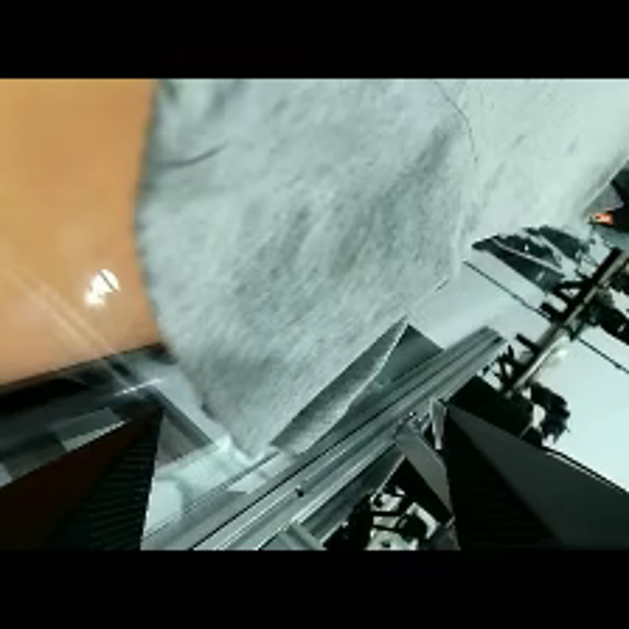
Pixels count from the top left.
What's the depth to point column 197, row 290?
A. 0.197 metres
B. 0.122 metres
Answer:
A
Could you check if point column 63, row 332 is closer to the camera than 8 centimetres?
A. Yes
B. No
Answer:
B
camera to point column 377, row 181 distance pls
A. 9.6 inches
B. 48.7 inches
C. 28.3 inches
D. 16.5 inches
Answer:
A
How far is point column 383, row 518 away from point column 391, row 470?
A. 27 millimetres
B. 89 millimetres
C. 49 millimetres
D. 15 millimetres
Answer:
C
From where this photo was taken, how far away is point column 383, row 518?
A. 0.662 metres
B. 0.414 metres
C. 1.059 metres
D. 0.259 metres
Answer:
A
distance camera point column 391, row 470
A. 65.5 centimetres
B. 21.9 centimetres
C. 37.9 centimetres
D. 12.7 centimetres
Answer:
A
